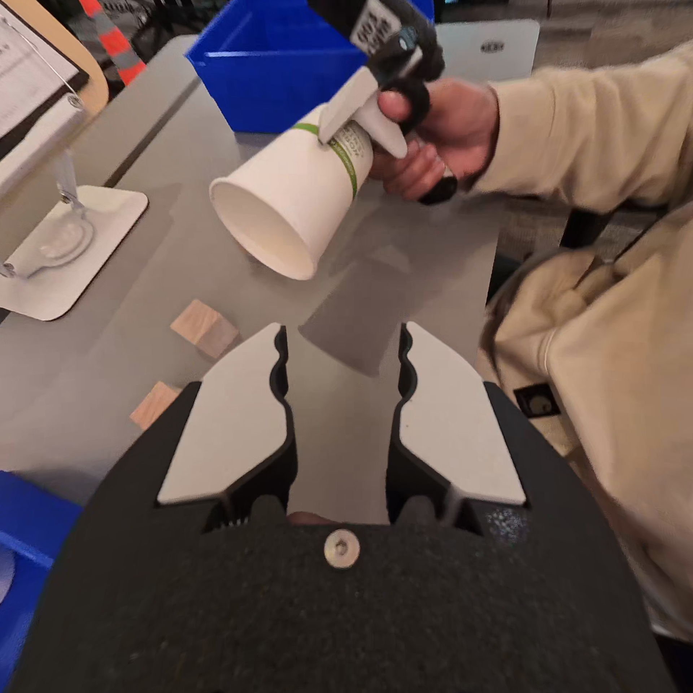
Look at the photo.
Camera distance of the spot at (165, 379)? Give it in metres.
0.312 metres
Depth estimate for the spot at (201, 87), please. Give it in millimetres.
552 millimetres
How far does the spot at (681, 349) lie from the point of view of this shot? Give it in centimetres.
23.6 centimetres
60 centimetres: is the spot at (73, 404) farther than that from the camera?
No
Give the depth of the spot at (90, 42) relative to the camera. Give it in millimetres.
2697 millimetres
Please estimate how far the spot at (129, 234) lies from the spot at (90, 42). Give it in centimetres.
406.9 centimetres
